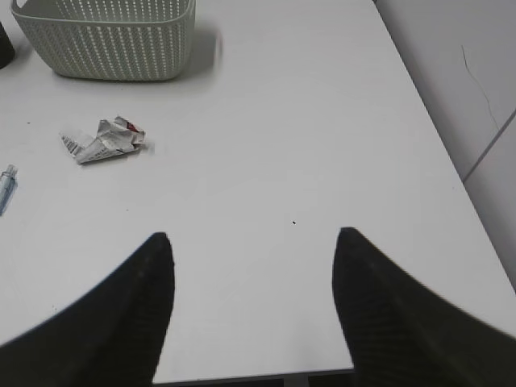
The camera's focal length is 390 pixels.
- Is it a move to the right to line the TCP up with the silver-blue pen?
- no
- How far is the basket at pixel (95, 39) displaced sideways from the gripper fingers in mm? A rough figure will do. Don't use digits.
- left: one hundred seventy-four millimetres
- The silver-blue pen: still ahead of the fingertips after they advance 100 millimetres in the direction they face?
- yes
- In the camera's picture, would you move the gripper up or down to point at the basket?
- up
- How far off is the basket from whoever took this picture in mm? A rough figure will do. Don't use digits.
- four hundred fifty millimetres
